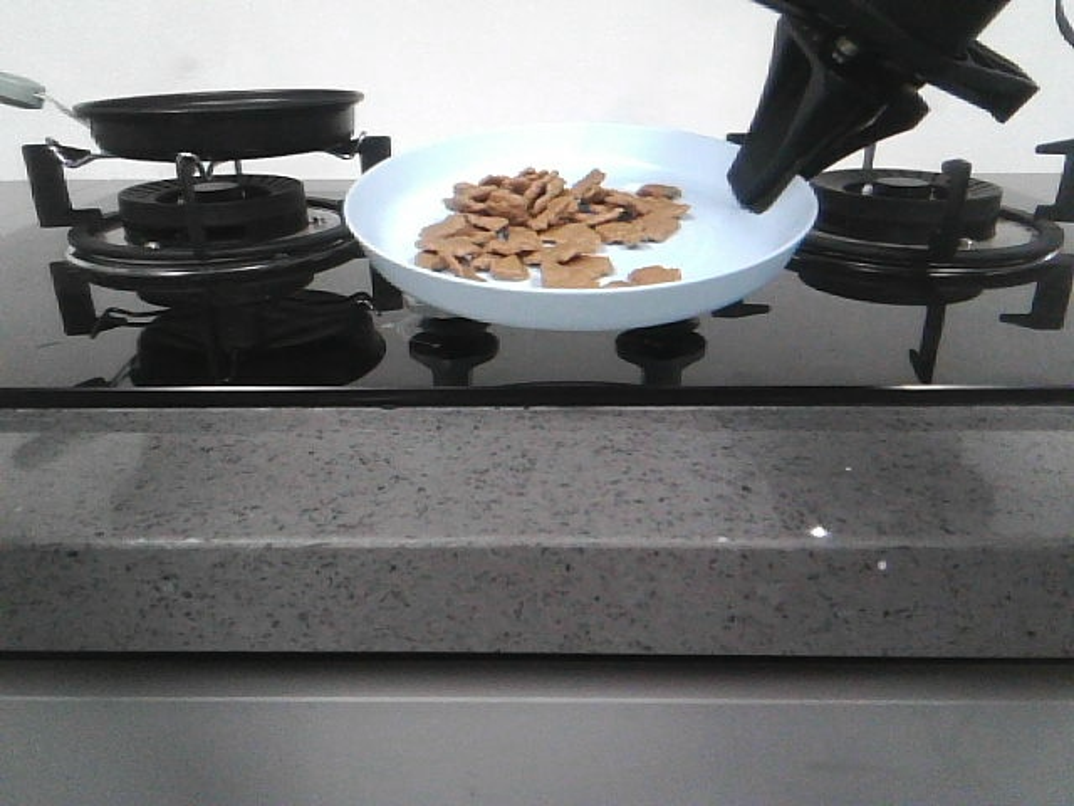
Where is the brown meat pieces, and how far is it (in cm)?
(549, 227), 32.8 cm
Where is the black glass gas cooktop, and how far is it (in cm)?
(172, 287), 45.3 cm
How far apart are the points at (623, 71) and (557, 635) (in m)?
0.629
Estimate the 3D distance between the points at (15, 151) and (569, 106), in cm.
53.3
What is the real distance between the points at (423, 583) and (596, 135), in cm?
25.6
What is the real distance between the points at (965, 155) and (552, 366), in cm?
43.9
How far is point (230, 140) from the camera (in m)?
0.452
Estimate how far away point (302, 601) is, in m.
0.242
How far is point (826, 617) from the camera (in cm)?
24.1
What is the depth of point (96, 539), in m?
0.235
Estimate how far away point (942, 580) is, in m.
0.236
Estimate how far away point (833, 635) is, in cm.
24.3
